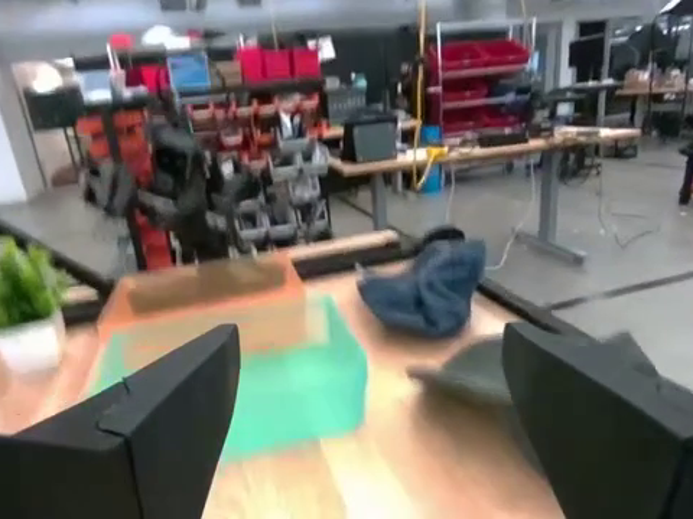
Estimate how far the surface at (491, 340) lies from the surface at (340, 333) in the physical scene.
approximately 0.17 m
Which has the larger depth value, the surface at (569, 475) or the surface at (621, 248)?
the surface at (621, 248)
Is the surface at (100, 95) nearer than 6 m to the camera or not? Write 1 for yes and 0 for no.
1
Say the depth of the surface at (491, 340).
approximately 0.53 m
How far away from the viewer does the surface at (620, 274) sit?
approximately 2.89 m
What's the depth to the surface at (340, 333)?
approximately 0.54 m
